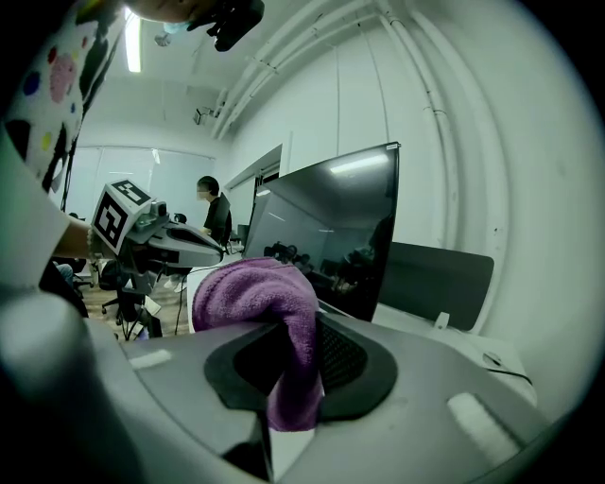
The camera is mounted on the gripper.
The vector from the surface at (228, 159) to the surface at (202, 275) has a length of 277 cm.
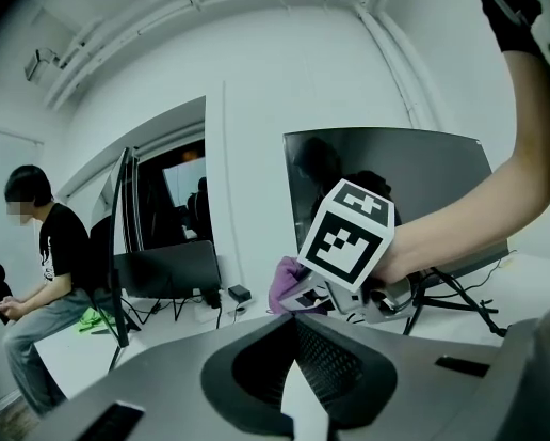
The vector from the surface at (247, 108) to the surface at (439, 204) has a length of 89 cm.
